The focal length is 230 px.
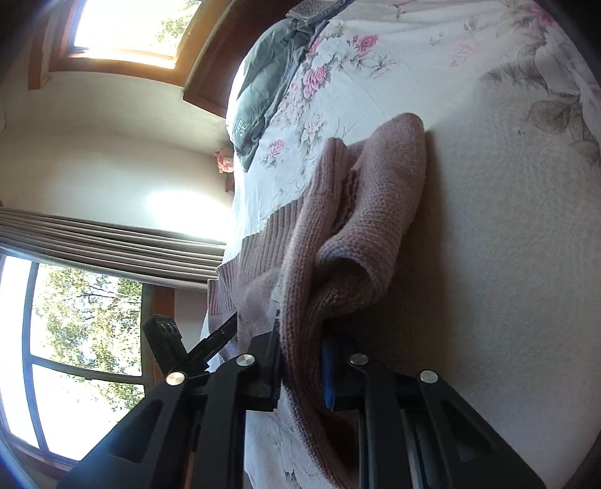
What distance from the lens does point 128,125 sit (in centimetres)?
132.3

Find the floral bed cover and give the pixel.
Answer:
[488, 225]

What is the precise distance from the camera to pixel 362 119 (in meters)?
0.419

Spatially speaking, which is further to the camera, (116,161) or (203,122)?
(203,122)

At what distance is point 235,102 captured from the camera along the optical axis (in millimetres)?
1002

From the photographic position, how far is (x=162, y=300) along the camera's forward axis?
48.19 inches

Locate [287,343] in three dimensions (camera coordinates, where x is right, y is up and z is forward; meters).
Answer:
(-0.005, -0.034, 0.087)

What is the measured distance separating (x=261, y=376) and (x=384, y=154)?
14.3 cm

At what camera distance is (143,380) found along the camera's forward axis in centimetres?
99.4

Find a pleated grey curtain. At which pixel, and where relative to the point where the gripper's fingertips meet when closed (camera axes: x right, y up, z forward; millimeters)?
[112, 245], offset (-1094, 103, 879)

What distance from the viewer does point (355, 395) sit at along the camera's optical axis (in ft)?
0.204

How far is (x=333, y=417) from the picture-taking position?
0.080 metres

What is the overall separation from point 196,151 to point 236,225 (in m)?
1.397

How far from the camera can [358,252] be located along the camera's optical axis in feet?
0.293

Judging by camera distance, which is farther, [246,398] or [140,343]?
[140,343]

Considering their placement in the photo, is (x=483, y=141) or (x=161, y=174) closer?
(x=483, y=141)

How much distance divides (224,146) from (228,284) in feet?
6.100

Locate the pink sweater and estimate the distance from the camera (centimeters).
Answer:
[375,225], 9.6 centimeters

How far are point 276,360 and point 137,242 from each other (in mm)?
1424

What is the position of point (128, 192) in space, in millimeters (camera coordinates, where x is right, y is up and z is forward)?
(-1238, 464, 1271)
